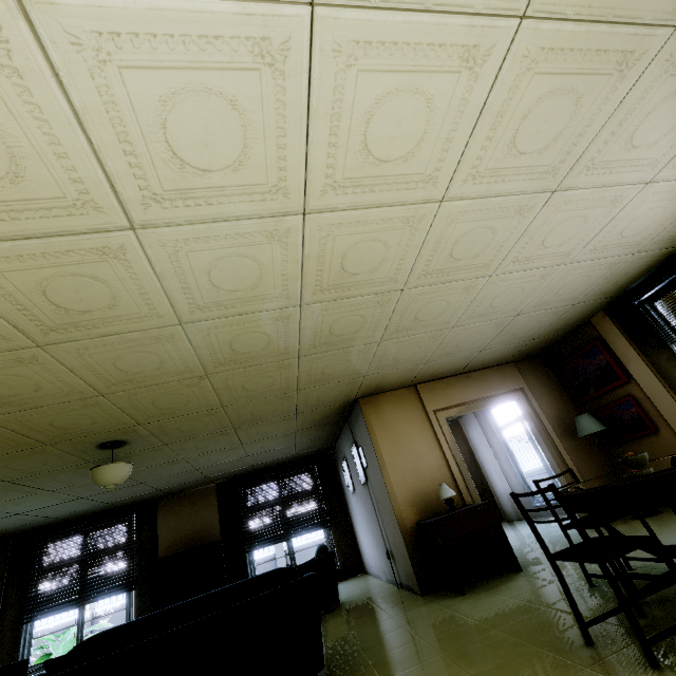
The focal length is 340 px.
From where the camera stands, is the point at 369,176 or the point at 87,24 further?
the point at 369,176

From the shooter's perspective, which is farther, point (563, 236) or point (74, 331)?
point (563, 236)

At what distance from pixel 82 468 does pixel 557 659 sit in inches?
231

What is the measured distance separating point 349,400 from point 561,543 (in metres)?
3.64

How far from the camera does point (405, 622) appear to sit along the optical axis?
11.9 feet

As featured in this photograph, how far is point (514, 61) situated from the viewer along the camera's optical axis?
173 cm

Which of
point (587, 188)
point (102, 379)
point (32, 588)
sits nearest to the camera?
point (587, 188)

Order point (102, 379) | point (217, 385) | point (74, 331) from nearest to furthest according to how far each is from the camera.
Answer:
point (74, 331) → point (102, 379) → point (217, 385)

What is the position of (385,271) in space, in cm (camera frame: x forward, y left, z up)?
(294, -41, 57)

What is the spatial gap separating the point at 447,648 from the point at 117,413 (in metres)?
3.89

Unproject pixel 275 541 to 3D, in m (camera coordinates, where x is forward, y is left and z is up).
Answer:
(7.89, 1.47, -4.75)

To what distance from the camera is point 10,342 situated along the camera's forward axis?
2.42m

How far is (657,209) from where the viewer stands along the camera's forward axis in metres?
3.29

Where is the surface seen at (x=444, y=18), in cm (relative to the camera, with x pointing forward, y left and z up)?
(149, -47, 141)

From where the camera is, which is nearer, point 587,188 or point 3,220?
point 3,220

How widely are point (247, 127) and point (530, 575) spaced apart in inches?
200

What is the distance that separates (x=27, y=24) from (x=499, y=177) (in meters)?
2.51

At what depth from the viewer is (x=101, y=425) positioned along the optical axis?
3945 mm

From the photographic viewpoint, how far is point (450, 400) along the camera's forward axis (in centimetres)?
585

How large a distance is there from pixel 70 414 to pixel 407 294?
12.1 feet

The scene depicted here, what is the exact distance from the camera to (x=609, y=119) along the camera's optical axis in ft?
7.24

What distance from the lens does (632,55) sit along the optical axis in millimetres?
1873

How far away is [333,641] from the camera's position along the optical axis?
3766 millimetres
